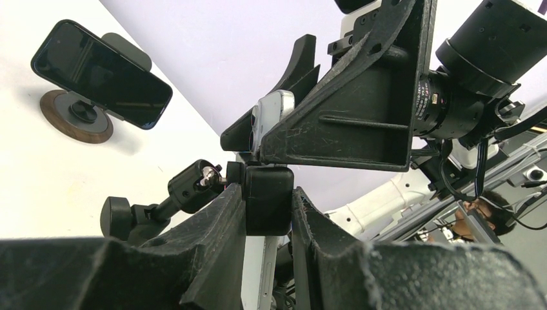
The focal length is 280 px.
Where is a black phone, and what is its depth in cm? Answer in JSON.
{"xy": [77, 61], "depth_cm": 32.8}
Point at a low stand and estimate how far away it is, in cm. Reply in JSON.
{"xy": [79, 119], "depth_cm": 38.1}
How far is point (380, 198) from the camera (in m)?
0.486
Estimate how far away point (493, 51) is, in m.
0.184
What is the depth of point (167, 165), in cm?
49.5
